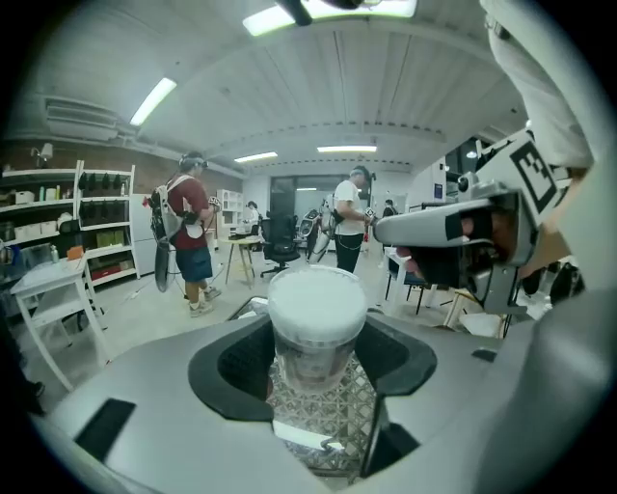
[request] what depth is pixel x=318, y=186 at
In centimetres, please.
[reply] approximately 482.7 centimetres
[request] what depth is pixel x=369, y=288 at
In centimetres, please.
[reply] approximately 228.1 centimetres
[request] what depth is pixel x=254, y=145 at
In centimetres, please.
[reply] approximately 283.7 centimetres
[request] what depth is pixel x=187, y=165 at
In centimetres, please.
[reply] approximately 103.5 centimetres
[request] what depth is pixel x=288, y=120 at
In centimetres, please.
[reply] approximately 224.9 centimetres
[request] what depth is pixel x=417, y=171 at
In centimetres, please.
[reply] approximately 361.9 centimetres
